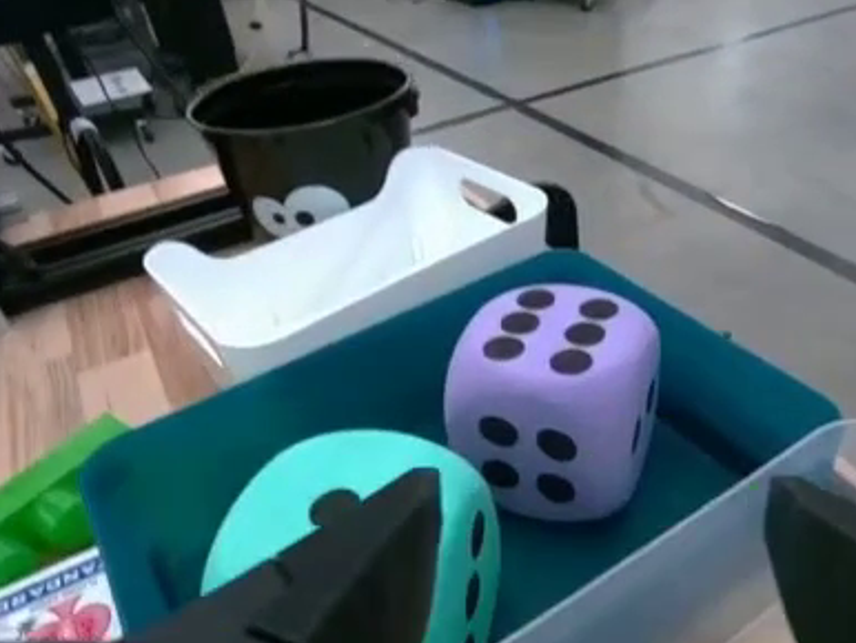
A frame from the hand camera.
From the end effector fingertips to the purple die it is 6.9 inches.
